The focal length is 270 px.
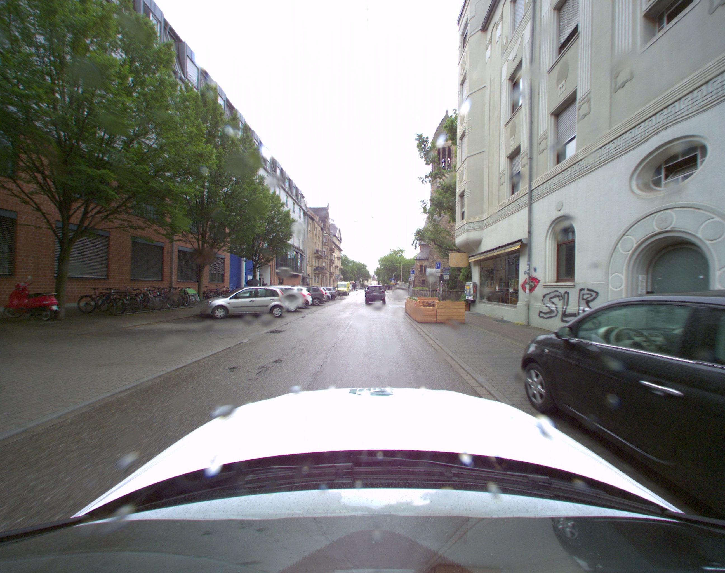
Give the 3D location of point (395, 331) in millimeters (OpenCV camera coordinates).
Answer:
(936, 1586, 9262)

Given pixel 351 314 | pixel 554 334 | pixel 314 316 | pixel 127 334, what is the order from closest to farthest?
pixel 554 334 < pixel 127 334 < pixel 314 316 < pixel 351 314

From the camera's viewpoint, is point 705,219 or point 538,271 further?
point 538,271

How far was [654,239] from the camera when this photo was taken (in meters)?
5.83

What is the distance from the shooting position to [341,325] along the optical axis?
1098cm

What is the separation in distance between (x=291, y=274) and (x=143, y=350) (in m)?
38.9

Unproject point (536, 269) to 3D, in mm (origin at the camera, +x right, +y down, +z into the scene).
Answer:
(6223, -577, 10028)

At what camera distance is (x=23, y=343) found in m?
6.37

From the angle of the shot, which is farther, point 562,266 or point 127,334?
point 562,266

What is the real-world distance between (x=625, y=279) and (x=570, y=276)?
2.30 m

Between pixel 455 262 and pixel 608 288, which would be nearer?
pixel 608 288

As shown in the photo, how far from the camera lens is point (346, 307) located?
20.1 m

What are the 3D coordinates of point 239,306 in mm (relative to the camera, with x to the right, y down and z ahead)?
(-5733, 945, 12167)

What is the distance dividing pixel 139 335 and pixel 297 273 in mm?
37813

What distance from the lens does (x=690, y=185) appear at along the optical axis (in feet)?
16.8

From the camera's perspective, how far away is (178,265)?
19.5 m

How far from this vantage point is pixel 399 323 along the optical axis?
1138cm

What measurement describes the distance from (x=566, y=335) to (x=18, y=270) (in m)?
17.7

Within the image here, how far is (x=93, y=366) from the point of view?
512 cm

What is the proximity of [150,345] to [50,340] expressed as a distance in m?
2.36

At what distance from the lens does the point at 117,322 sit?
31.5 feet

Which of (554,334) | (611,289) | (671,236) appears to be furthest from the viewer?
(611,289)

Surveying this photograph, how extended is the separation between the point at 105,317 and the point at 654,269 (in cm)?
1732
